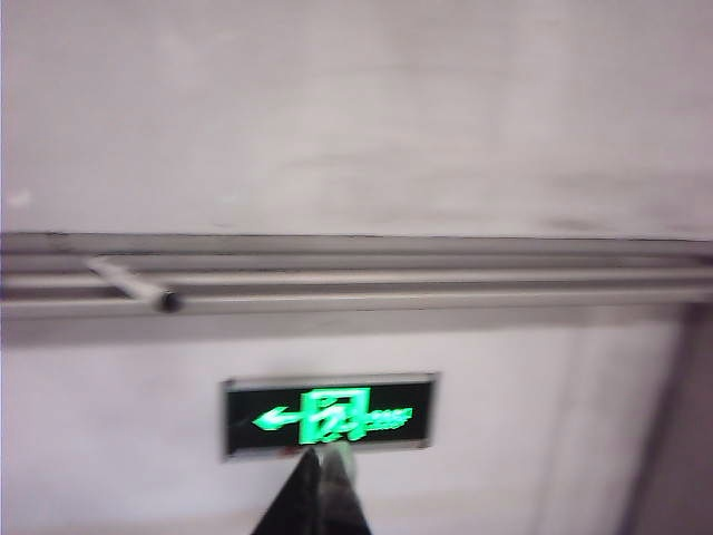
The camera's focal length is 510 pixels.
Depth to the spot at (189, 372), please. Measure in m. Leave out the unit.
0.492
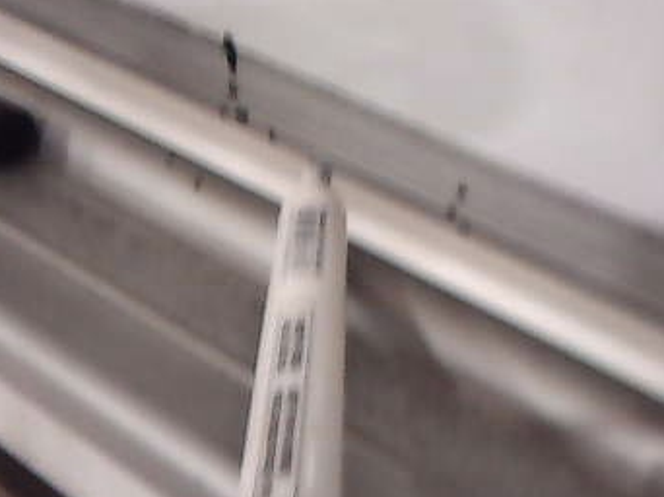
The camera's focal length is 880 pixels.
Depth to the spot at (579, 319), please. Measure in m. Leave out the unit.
0.174
